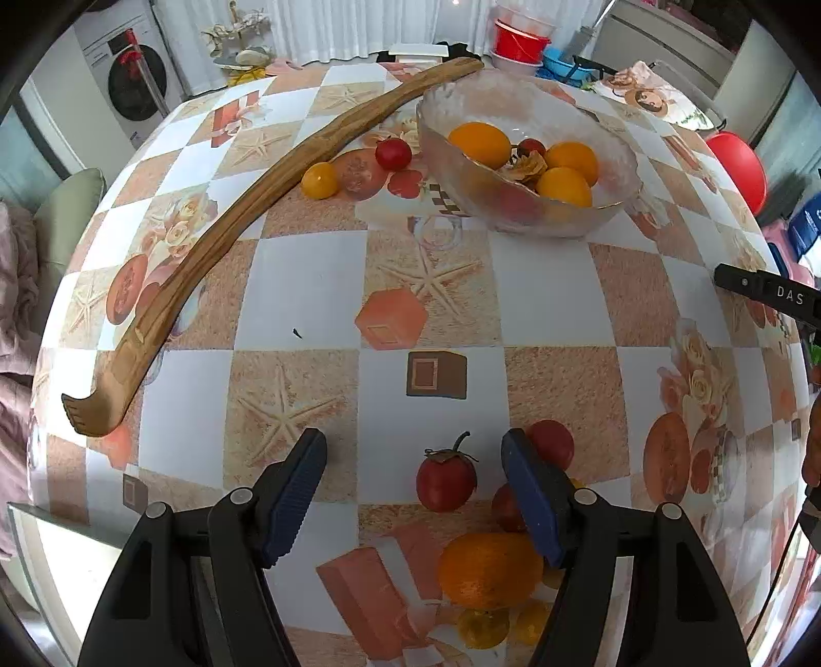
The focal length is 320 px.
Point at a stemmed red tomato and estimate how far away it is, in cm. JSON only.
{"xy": [445, 477], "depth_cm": 10.6}
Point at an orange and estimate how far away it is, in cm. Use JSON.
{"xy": [488, 570], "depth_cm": 8.2}
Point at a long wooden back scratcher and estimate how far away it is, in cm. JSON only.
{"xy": [226, 241], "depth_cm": 15.2}
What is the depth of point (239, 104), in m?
0.211
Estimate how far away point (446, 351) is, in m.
0.138
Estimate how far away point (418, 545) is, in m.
0.112
